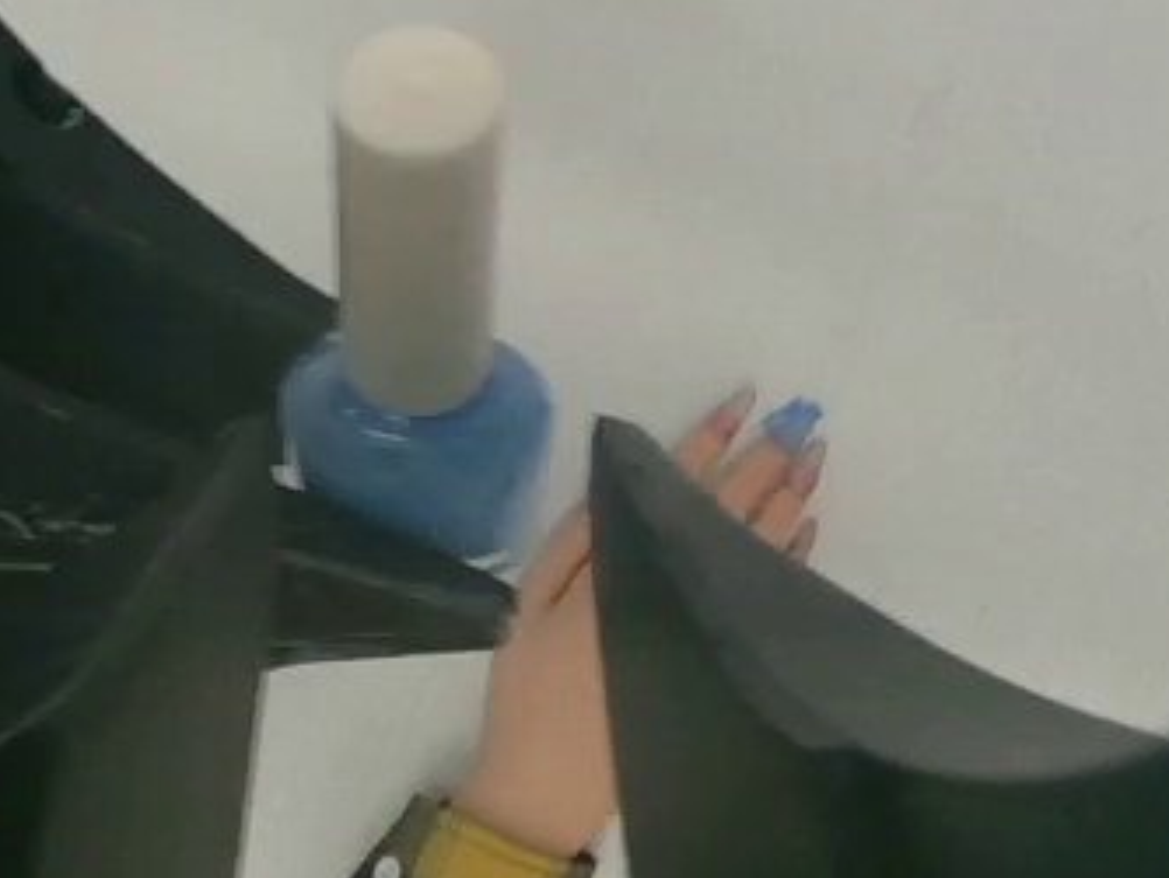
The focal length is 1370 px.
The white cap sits 11 cm from the camera.
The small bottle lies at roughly 15 cm from the camera.
